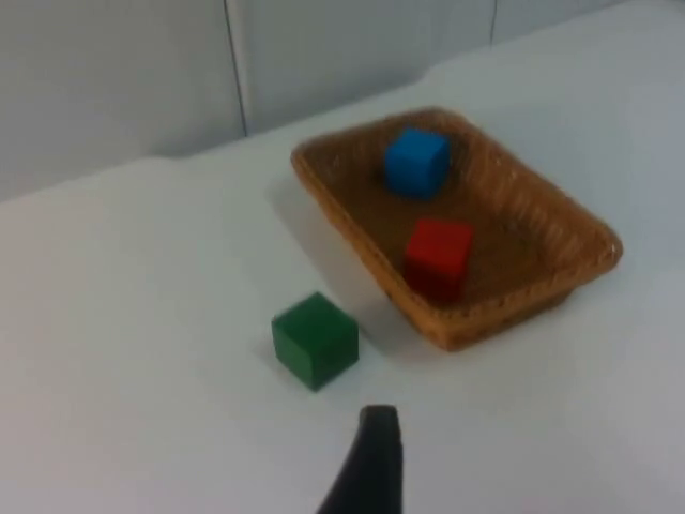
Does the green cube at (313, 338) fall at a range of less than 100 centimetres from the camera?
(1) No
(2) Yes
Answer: (2)
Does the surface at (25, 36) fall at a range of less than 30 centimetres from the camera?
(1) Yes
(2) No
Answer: (2)
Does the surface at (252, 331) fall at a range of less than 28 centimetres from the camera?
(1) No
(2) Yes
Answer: (1)
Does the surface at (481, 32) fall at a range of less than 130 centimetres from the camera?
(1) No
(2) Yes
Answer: (2)
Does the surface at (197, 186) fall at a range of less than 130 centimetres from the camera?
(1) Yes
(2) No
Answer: (1)
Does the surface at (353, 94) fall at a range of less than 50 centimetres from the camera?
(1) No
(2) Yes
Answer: (1)
